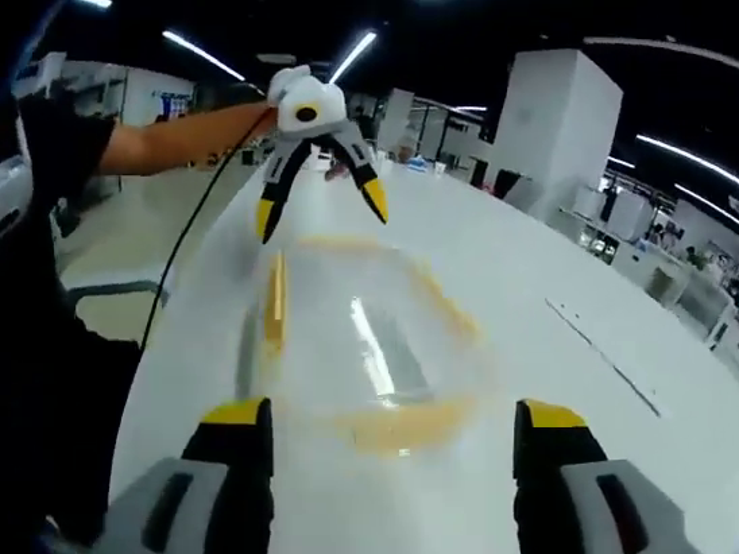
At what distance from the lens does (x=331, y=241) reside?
481 millimetres

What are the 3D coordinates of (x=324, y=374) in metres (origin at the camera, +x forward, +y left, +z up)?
(0.235, 0.040, -0.084)

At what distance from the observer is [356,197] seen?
0.77m

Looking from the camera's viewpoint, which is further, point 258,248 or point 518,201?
point 518,201

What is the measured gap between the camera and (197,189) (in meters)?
3.29

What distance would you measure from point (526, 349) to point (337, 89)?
38.8cm

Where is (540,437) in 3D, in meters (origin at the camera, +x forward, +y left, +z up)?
(0.070, -0.055, -0.053)

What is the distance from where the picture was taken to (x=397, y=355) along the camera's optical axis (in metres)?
0.27

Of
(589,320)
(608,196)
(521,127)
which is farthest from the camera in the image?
(521,127)

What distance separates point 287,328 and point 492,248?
507mm

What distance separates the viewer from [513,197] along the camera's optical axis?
66.46 inches

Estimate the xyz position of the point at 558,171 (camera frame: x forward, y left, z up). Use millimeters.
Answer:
(2298, -1913, 1100)

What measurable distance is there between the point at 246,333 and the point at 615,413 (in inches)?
16.58

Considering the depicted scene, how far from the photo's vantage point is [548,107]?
2.19 metres

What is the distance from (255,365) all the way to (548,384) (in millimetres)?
299

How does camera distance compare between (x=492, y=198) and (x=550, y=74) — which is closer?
(x=492, y=198)

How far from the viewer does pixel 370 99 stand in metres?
6.18

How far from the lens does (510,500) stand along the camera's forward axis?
0.457 feet

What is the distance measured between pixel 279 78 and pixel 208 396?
326 millimetres

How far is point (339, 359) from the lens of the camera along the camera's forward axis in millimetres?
254

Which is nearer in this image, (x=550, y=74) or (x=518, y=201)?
(x=518, y=201)

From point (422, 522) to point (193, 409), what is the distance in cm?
18.3

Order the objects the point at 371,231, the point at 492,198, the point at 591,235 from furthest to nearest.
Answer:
1. the point at 591,235
2. the point at 492,198
3. the point at 371,231
